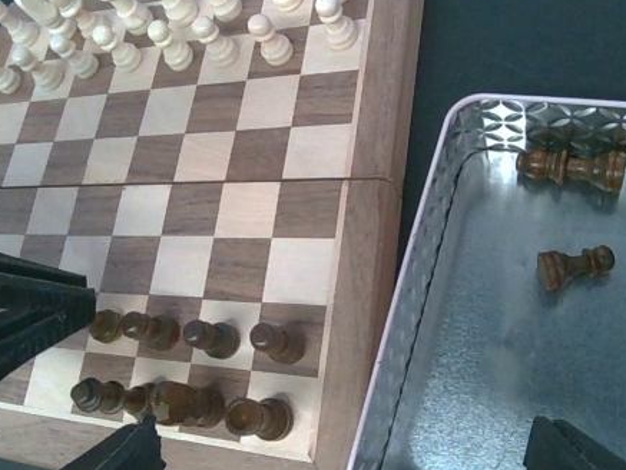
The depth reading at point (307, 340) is 23.3 cm.
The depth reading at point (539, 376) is 21.7 cm.
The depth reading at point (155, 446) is 9.2 cm.
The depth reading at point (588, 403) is 20.8 cm.
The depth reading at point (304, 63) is 28.4 cm.
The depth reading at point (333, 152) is 25.9 cm.
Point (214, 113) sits 29.4 cm from the camera.
